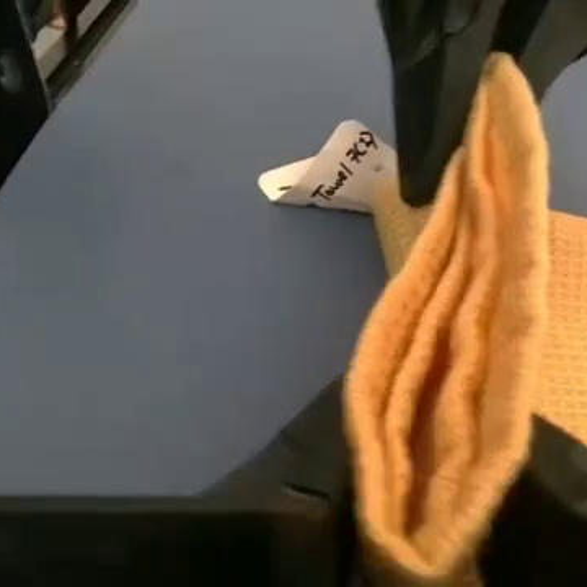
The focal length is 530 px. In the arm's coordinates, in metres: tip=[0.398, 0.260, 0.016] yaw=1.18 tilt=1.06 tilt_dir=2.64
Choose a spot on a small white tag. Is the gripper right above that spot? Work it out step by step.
Small white tag: at (331, 180)
Spot straight below the gripper: (410, 385)
Gap right in the image: about -0.017 m
Gap up in the image: about 0.076 m
Image right, in the arm's axes = (cos(yaw), sin(yaw)) = (cos(1.18), sin(1.18)) = (0.381, 0.925)
Image up, in the arm's axes = (-sin(yaw), cos(yaw)) = (-0.925, 0.381)
Move = gap right * image right + gap up * image up = -0.017 * (0.381, 0.925) + 0.076 * (-0.925, 0.381) = (-0.077, 0.013) m
Target = tip + move = (0.398, 0.260) + (-0.077, 0.013) = (0.321, 0.273) m
Distance to move = sqrt((-0.077)^2 + 0.013^2) = 0.078 m
Lined up (within 0.02 m)? 0.078 >= 0.02, so no
